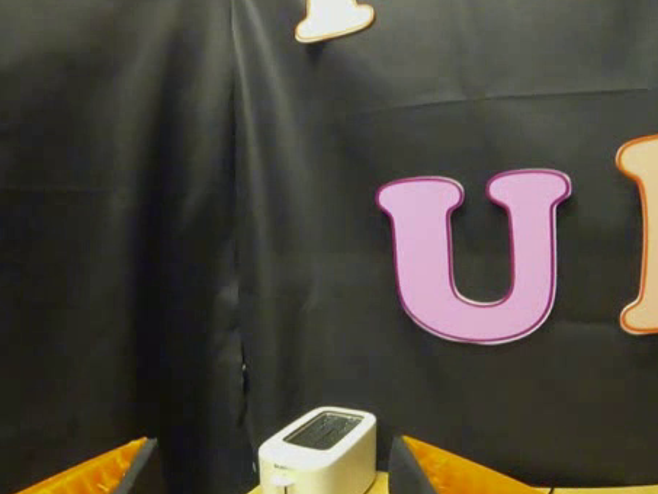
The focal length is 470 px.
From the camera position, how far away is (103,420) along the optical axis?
0.591 m

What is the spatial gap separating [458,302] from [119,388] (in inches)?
21.81

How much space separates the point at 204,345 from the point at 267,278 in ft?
0.632

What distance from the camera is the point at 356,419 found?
732 mm

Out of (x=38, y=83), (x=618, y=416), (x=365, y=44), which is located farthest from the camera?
(x=365, y=44)

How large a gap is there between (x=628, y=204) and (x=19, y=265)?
0.847 m

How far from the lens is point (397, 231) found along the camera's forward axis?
2.550 feet

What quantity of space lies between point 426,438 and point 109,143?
0.778 m

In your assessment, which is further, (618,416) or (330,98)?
(330,98)

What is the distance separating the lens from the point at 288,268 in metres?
0.885

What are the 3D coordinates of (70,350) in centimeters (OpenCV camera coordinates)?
(-35.2, 16.7, 55.3)

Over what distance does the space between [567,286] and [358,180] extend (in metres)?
0.411

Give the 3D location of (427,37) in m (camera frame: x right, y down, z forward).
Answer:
(0.184, -0.416, 0.729)

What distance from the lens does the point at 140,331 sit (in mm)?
671

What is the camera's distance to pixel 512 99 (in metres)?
0.668

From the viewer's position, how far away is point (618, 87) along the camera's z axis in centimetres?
57.4

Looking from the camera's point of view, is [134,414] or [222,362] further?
[222,362]

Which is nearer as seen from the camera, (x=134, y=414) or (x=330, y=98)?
(x=134, y=414)

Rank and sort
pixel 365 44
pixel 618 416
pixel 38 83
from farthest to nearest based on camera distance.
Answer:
1. pixel 365 44
2. pixel 618 416
3. pixel 38 83

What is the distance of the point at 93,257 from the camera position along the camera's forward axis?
59.5 cm

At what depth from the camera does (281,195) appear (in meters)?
0.890

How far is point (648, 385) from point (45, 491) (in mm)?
773

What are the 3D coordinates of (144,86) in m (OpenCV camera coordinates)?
(-0.305, -0.306, 0.689)
